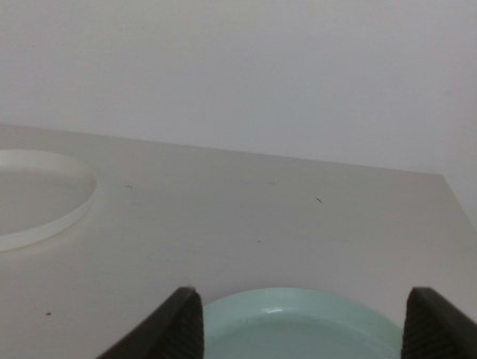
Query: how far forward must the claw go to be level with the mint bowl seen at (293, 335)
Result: 18.7 cm
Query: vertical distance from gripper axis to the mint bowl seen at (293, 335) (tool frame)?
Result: down: 14.6 cm
